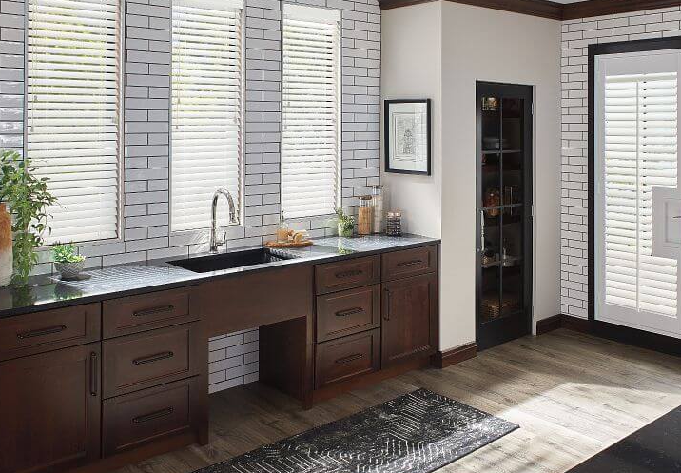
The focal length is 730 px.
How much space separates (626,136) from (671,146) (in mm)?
384

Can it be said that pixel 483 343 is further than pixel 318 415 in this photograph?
Yes

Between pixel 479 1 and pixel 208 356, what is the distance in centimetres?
318

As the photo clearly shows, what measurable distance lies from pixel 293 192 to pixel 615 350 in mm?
2818

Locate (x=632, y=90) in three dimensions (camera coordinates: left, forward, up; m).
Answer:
(-2.26, 5.55, 1.13)

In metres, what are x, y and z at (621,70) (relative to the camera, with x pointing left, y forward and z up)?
(-2.20, 5.61, 1.30)

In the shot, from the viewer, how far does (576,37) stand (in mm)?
5933

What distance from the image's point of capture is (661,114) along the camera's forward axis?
5359 millimetres

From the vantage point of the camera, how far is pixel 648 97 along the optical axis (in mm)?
5442

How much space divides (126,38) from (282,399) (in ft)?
7.86

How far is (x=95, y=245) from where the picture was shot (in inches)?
168

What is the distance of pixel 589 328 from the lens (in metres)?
6.05

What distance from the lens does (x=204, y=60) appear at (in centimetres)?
467

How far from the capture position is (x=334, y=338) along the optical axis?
4.70m

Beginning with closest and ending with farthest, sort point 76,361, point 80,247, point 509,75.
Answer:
point 76,361, point 80,247, point 509,75

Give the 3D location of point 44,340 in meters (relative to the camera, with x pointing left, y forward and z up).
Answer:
(1.36, 3.44, -0.48)

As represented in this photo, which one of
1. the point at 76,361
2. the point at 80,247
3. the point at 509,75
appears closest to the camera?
the point at 76,361

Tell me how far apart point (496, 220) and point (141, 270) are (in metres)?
2.88

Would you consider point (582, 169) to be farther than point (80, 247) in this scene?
Yes

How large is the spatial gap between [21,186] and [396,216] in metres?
2.63

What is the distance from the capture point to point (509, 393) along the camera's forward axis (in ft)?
15.7

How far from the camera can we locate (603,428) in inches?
164

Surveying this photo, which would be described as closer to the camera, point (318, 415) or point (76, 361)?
point (76, 361)
